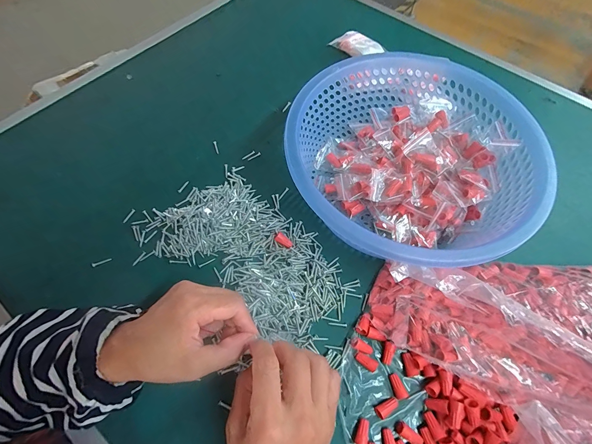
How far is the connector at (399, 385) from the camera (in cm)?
29.5
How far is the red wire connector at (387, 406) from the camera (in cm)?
28.5
